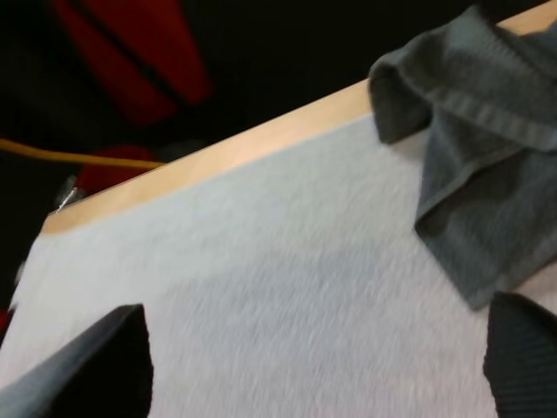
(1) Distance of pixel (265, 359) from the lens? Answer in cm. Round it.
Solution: Approximately 45cm.
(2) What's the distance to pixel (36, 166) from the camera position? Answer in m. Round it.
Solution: It's about 1.28m away.
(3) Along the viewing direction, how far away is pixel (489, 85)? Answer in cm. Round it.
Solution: Depth: 40cm.
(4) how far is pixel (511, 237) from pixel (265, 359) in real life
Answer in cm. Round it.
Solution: 22cm or so.
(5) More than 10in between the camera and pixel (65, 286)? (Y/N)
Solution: Y
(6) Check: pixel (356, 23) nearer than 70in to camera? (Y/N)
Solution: Y
